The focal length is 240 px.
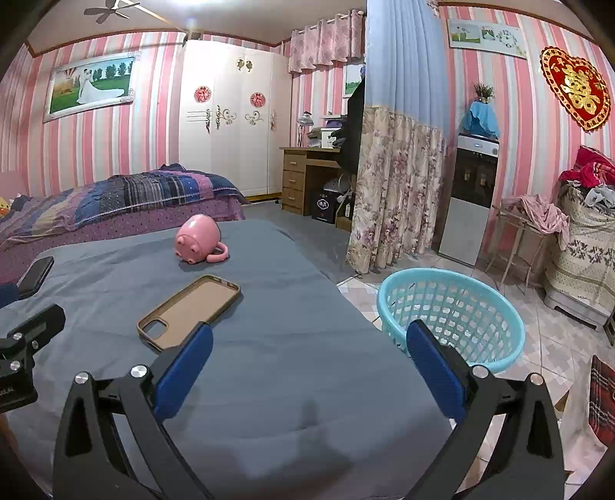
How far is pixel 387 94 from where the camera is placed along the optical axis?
3.104 feet

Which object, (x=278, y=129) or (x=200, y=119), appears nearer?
(x=200, y=119)

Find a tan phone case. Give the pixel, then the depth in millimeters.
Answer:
(190, 311), 273 millimeters

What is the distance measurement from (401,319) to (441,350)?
375mm

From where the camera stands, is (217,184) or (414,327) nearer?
(414,327)

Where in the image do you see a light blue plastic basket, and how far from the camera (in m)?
[454,307], 0.394 m

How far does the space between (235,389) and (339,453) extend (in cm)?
10.9

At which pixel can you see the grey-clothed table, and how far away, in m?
(270, 365), 0.216 m

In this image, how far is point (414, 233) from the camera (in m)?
1.523

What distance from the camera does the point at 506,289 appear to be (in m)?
1.265

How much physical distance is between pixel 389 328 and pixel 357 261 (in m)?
1.067

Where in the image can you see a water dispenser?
(473, 199)

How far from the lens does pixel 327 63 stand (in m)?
2.173

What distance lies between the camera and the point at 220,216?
133.2 centimetres

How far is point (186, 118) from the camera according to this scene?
204.7cm

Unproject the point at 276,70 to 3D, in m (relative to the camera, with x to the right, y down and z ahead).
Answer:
(-0.439, -2.468, 2.508)

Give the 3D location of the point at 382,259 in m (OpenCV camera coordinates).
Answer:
(0.447, 0.043, 1.384)

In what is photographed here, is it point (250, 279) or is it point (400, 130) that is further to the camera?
point (400, 130)

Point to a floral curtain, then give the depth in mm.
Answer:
(395, 192), 1214 mm

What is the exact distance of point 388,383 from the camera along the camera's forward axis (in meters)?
0.200

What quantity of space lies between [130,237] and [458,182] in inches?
78.38

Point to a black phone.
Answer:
[36, 274]

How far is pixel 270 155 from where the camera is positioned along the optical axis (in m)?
2.980
